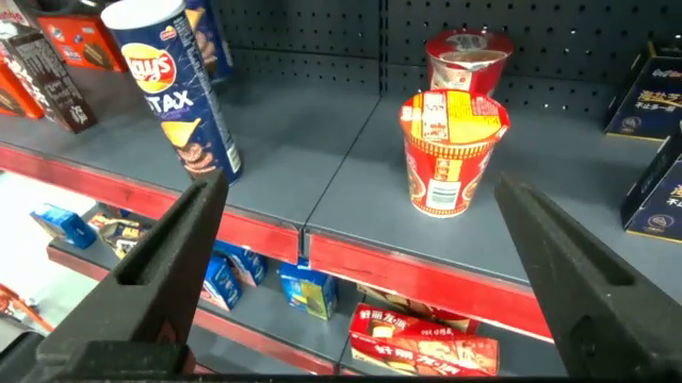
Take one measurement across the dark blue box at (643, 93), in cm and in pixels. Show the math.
Physical size ≈ 10.7 cm
Endpoints: (643, 49), (643, 137)
Size in the image = 137 − 49 = 88 px
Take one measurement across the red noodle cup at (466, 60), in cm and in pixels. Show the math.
Physical size ≈ 8.8 cm
Endpoints: (428, 56), (504, 64)
Size in the image = √((504 − 428)² + (64 − 56)²) = 76 px
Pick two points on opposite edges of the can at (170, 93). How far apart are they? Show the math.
Physical size ≈ 6.7 cm
Endpoints: (149, 105), (207, 74)
Size in the image = √((207 − 149)² + (105 − 74)²) = 66 px
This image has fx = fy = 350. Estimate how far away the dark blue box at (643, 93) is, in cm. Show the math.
Depth = focal length × physical size / size in the image = 350 × 10.7 / 88 = 42.6 cm
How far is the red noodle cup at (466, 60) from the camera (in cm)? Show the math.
Depth = focal length × physical size / size in the image = 350 × 8.8 / 76 = 40.5 cm
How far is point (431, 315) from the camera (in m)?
0.65
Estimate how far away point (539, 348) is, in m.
0.66
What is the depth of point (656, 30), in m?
0.42
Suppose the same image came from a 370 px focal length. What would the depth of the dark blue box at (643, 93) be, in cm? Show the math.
Depth = focal length × physical size / size in the image = 370 × 10.7 / 88 = 45.0 cm
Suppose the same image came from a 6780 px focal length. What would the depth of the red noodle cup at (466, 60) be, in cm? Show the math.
Depth = focal length × physical size / size in the image = 6780 × 8.8 / 76 = 785.1 cm
